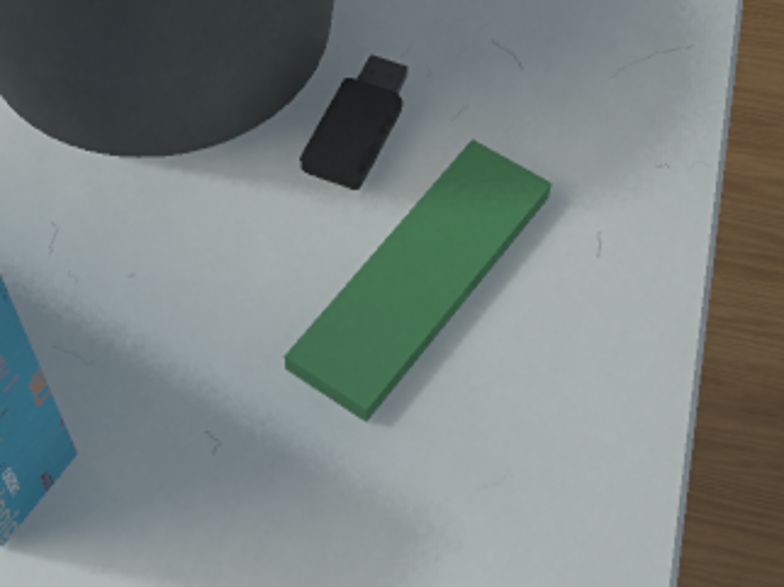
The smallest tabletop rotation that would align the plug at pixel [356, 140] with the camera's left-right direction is 67°.
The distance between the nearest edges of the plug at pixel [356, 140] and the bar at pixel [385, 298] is 1.7 cm.
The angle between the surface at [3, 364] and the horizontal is 90°.
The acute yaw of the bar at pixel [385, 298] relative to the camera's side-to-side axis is 55°.
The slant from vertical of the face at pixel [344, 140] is 90°.
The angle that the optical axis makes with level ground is 58°.
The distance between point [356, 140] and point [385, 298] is 5.1 cm.
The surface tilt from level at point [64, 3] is 88°.
